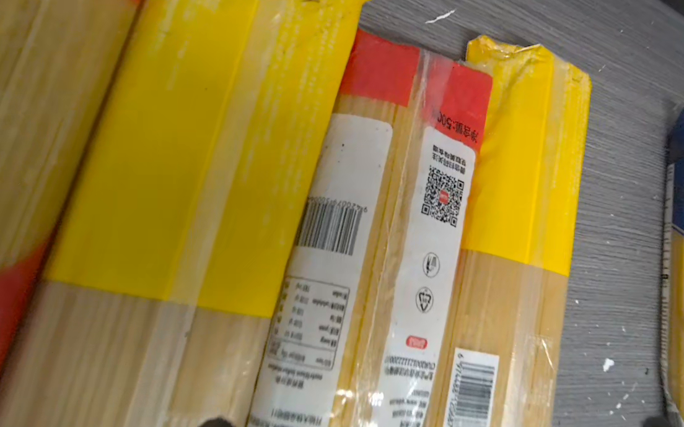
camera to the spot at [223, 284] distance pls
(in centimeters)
Close to 16.4 cm.
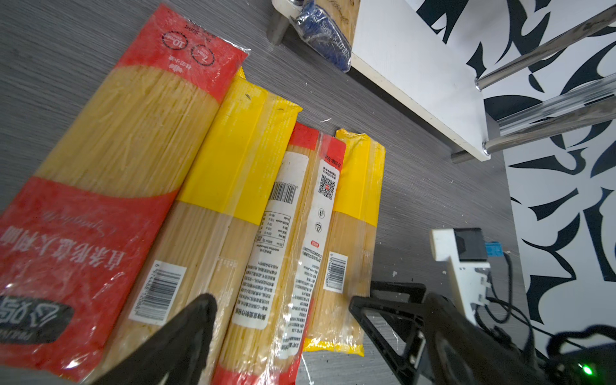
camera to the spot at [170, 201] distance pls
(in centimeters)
Close to 17.6 cm.
